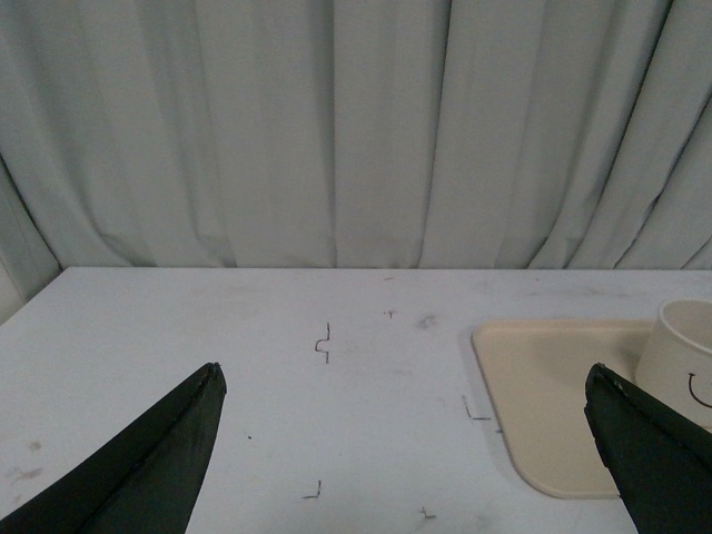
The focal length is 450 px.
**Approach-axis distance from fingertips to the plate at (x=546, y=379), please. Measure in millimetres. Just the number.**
261

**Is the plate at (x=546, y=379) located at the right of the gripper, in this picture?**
yes

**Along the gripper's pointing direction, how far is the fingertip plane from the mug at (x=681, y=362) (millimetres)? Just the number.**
199

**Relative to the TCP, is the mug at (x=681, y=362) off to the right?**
yes

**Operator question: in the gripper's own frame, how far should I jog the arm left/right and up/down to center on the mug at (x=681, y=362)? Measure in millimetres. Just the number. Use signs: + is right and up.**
259, -174

